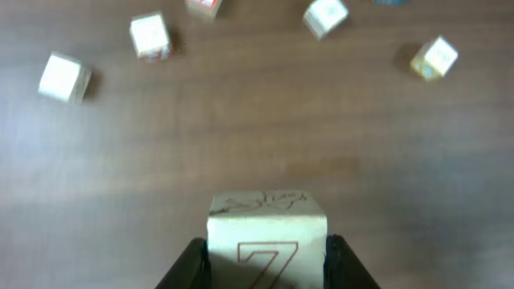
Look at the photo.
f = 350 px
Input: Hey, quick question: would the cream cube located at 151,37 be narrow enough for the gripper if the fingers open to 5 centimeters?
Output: yes
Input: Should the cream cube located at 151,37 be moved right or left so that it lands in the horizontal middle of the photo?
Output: right
